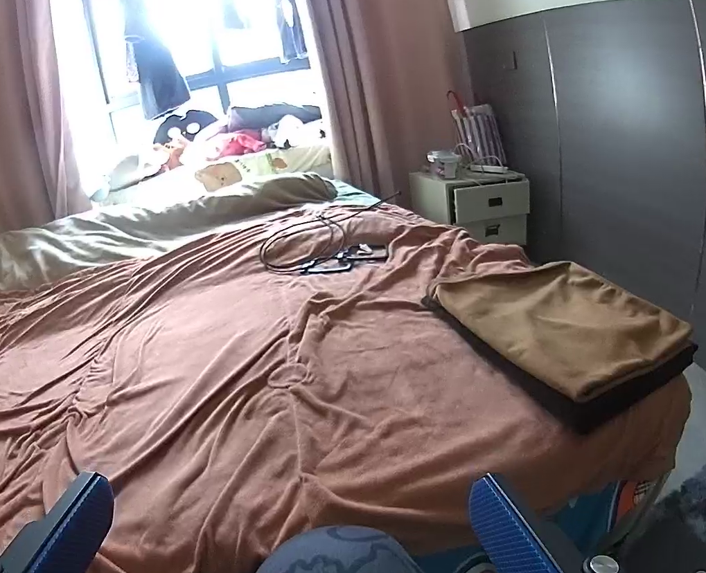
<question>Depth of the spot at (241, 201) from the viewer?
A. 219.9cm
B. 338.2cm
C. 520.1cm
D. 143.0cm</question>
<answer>D</answer>
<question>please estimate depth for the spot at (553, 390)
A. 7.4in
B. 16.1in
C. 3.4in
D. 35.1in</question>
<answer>B</answer>
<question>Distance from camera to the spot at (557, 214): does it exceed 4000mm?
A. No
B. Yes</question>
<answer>A</answer>
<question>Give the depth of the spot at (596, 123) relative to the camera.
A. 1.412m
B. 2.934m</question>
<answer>A</answer>
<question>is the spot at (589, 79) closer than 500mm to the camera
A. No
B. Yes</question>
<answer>A</answer>
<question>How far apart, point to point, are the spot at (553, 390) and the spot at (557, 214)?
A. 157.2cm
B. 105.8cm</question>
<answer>A</answer>
